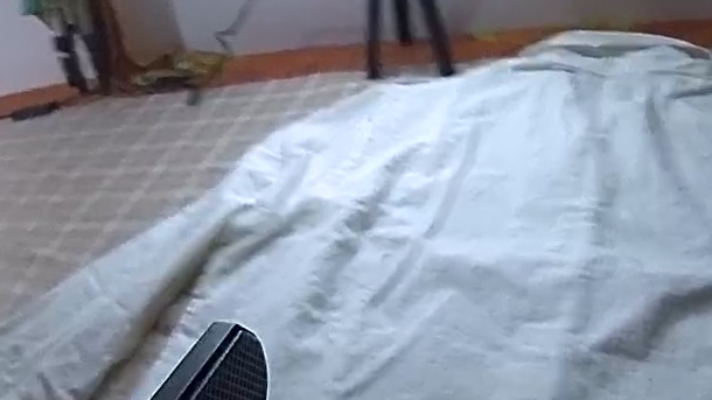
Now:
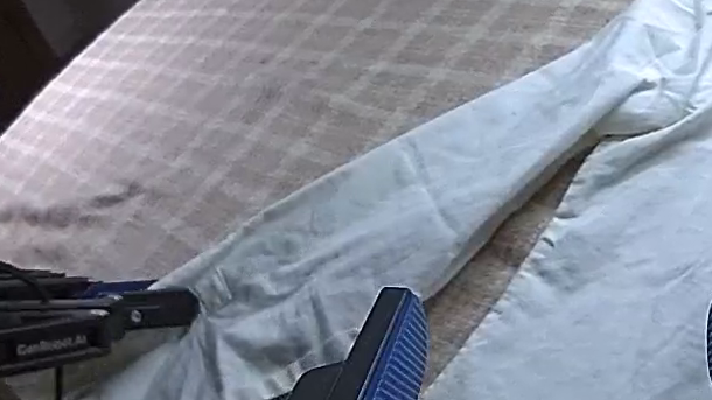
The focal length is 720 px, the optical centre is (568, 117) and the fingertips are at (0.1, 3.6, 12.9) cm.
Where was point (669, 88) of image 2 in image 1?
[263, 206]
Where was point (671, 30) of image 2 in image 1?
[265, 171]
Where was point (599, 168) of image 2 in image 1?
[219, 264]
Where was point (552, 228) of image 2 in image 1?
[192, 305]
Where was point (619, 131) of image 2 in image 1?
[230, 238]
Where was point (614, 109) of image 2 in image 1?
[226, 224]
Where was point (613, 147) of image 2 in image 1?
[227, 249]
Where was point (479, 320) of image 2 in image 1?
[148, 369]
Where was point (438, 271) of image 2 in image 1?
[119, 339]
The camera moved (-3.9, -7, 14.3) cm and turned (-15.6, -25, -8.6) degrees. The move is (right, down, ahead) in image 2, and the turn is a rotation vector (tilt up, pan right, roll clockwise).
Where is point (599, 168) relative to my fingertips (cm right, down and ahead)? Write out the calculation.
Same point in image 1: (219, 264)
Lens distortion: too large to triangulate
Depth by eye: about 31.3 cm
Right of the camera = (x - centre x) * depth / focal length = (599 - 568) * 31.3 / 720 = 1.3 cm
Down from the camera = (y - centre y) * depth / focal length = (168 - 117) * 31.3 / 720 = 2.2 cm
Offset = (right, down, depth) - fingertips = (1.3, 2.2, 31.3) - (0.1, 3.6, 12.9) = (1.2, -1.4, 18.4) cm
Is that point where the fingertips would close? no
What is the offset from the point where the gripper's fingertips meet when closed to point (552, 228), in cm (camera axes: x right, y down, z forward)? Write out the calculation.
Same point in image 1: (192, 305)
Lens distortion: too large to triangulate
Depth by eye: about 30.4 cm
Right of the camera = (x - centre x) * depth / focal length = (552 - 568) * 30.4 / 720 = -0.7 cm
Down from the camera = (y - centre y) * depth / focal length = (228 - 117) * 30.4 / 720 = 4.7 cm
Offset = (right, down, depth) - fingertips = (-0.7, 4.7, 30.4) - (0.1, 3.6, 12.9) = (-0.8, 1.1, 17.5) cm
Is that point where the fingertips would close? no
